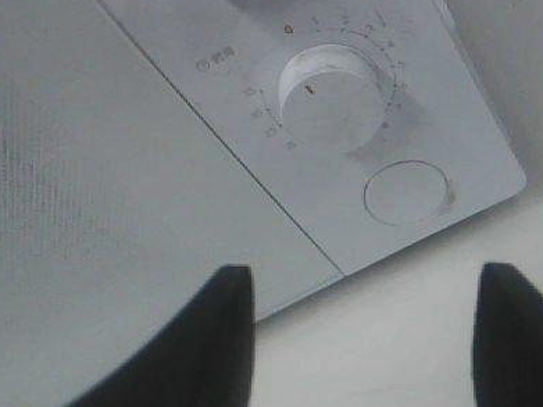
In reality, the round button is 35 millimetres wide.
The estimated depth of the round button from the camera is 289 millimetres.
